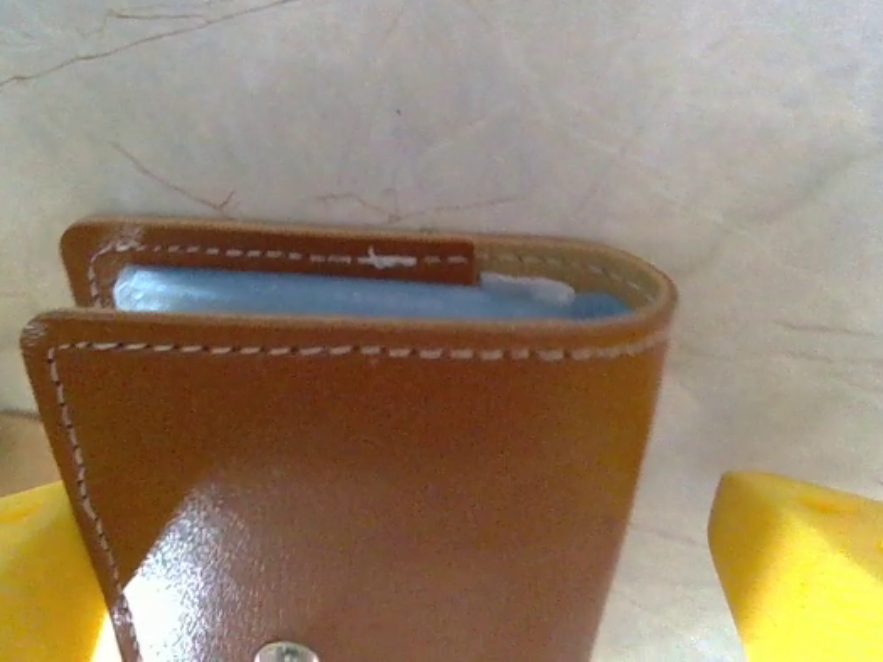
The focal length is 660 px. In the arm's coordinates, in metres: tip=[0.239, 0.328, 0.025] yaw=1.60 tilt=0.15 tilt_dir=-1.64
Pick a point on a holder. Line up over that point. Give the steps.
Holder: at (364, 479)
Going straight down, the gripper lands at: (415, 509)
Error right in the image ≈ -0.004 m
Error up in the image ≈ 0.017 m
Image right, in the arm's axes = (cos(yaw), sin(yaw)) = (cos(1.60), sin(1.60)) = (-0.029, 1.000)
Image up, in the arm's axes = (-sin(yaw), cos(yaw)) = (-1.000, -0.029)
Move = error right × image right + error up × image up = -0.004 × (-0.029, 1.000) + 0.017 × (-1.000, -0.029) = (-0.017, -0.004) m
Goal = tip + move = (0.239, 0.328) + (-0.017, -0.004) = (0.222, 0.324) m
Length of the move = √((-0.017)² + (-0.004)²) = 0.017 m
Lined up to begin with (within 0.02 m)? 0.017 < 0.02, so yes
